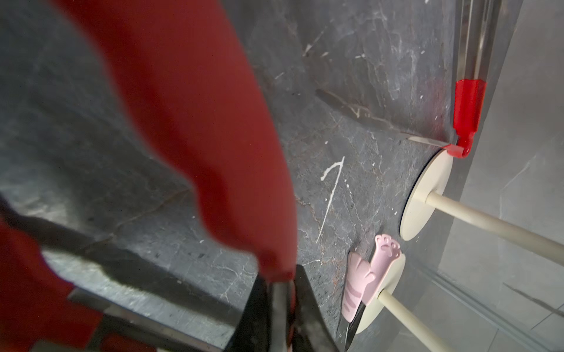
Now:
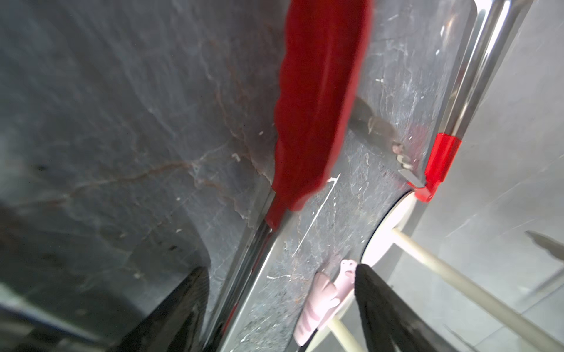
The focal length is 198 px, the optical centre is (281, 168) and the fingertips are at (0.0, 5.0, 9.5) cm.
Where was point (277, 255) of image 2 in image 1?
[299, 244]
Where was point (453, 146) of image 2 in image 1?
[478, 90]
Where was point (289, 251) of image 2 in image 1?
[311, 238]
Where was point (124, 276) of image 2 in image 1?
[169, 283]
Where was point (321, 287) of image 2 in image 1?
[355, 265]
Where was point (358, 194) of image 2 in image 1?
[372, 169]
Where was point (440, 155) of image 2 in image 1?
[466, 104]
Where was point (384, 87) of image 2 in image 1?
[369, 60]
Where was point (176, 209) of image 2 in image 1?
[194, 225]
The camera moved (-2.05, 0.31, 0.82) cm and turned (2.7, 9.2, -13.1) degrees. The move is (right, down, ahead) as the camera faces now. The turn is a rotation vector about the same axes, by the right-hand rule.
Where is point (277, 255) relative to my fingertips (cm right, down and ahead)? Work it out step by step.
Same point in image 1: (299, 244)
Lens distortion: small
Corrected for the turn = (299, 244) rotated by (-2.7, -9.2, 13.1) degrees = (248, 254)
Shift in x = 248 − 277 = -29 px
Pixels from centre = 248 − 281 = -33 px
Depth = (focal length × move right − pixels from centre × move ahead) / shift = (198 × (-2.05) − (-33) × 0.82) / (-29) = (-405.9 − (-27.06)) / (-29) = -378.84 / (-29) = 13.1 cm
Right of the camera ≈ -0.3 cm
Down from the camera ≈ 5.4 cm
Offset = (right, down, depth) − fingertips = (-0.3, 5.4, 13.1) − (0.0, 5.0, 9.5) = (-0.3, 0.4, 3.6) cm
Would closing now pinch that exact spot? no
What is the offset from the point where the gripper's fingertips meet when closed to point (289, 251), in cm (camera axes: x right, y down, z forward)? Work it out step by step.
Same point in image 1: (311, 238)
Lens distortion: small
Corrected for the turn = (311, 238) rotated by (-2.7, -9.2, 13.1) degrees = (262, 250)
Shift in x = 262 − 289 = -27 px
Pixels from centre = 262 − 281 = -19 px
Depth = (focal length × move right − pixels from centre × move ahead) / shift = (198 × (-2.05) − (-19) × 0.82) / (-27) = (-405.9 − (-15.58)) / (-27) = -390.32 / (-27) = 14.5 cm
Right of the camera ≈ 0.6 cm
Down from the camera ≈ 5.7 cm
Offset = (right, down, depth) − fingertips = (0.6, 5.7, 14.5) − (0.0, 5.0, 9.5) = (0.6, 0.7, 5.0) cm
Would closing now pinch that exact spot? no
